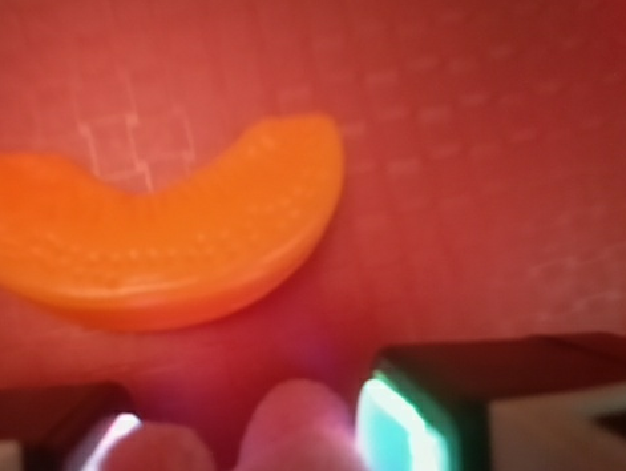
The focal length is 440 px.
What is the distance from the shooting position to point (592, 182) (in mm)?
89

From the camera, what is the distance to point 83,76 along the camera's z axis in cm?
7.2

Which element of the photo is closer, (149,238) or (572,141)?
(149,238)

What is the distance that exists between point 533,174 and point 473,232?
0.02 meters

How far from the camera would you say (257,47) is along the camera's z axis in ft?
0.26

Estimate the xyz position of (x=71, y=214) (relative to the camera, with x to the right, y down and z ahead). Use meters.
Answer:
(-0.035, -0.003, 0.060)

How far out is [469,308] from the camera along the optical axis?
0.08m

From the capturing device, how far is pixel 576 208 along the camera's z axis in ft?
0.29

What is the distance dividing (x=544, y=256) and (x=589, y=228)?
0.01 metres

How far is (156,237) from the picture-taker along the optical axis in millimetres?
61

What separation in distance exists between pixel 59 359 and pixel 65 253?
0.02m

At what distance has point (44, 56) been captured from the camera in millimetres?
72

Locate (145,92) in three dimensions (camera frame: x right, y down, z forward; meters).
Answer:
(-0.029, -0.025, 0.074)

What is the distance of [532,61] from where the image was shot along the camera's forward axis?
0.295ft

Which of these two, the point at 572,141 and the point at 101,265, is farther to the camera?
the point at 572,141

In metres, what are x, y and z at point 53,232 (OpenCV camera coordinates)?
(-0.037, -0.001, 0.058)

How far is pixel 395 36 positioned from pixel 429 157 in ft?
0.08

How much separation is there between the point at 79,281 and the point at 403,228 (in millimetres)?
55

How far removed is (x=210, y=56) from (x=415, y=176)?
0.04 meters

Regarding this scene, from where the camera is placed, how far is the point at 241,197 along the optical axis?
65 millimetres

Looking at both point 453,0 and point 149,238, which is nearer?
point 149,238
